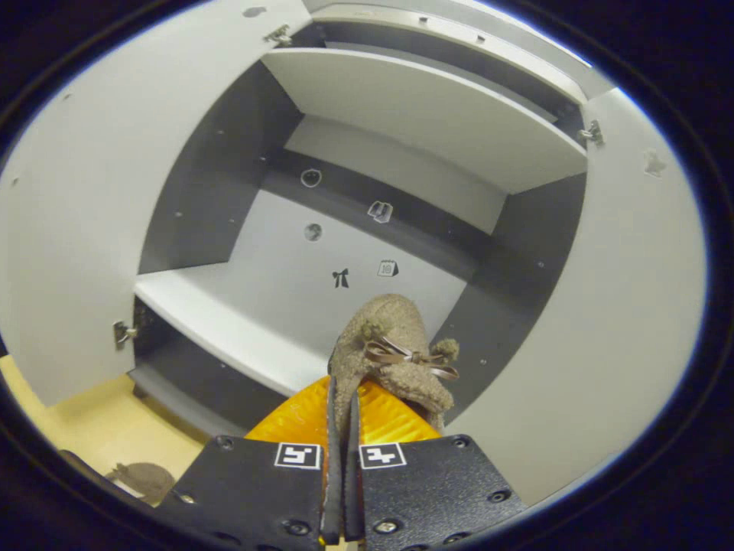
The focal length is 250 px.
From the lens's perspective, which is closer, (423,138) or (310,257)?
(423,138)

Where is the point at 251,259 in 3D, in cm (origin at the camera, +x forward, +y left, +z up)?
(50.4, 25.8, 4.3)

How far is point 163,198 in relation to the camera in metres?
0.228

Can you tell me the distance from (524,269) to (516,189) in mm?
227

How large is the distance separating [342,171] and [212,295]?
376 millimetres

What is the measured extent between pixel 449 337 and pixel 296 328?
1.060 feet

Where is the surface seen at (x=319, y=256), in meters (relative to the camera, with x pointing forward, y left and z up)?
(0.495, 0.098, 0.044)

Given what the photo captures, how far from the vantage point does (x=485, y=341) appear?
0.968 ft

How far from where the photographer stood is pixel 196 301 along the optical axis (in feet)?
0.936

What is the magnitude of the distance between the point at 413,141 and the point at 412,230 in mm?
214

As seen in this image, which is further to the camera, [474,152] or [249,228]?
[249,228]

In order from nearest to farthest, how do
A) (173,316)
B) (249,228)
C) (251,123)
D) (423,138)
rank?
(173,316) < (251,123) < (423,138) < (249,228)

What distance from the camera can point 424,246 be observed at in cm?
47.9

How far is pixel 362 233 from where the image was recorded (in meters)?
0.485

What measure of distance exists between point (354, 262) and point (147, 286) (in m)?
0.381

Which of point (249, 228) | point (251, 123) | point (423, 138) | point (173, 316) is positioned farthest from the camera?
point (249, 228)

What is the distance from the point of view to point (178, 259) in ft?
1.061

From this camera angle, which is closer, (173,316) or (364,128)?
(173,316)

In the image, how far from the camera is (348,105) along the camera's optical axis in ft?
1.173

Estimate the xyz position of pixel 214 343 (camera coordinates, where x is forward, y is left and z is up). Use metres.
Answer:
(0.231, 0.173, -0.088)

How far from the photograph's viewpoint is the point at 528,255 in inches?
11.59

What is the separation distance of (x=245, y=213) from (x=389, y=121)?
14.74 inches

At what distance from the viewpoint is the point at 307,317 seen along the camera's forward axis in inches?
19.99
